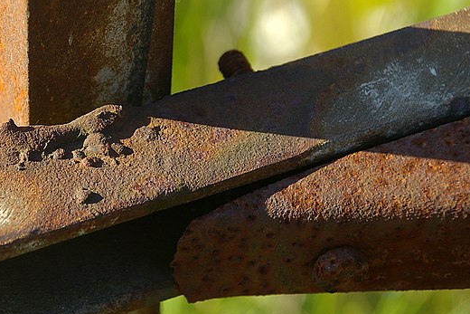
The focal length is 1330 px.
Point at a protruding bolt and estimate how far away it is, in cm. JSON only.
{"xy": [340, 270], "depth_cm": 28.1}
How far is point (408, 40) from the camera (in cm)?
30.4
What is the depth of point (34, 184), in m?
0.270
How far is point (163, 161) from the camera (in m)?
0.277
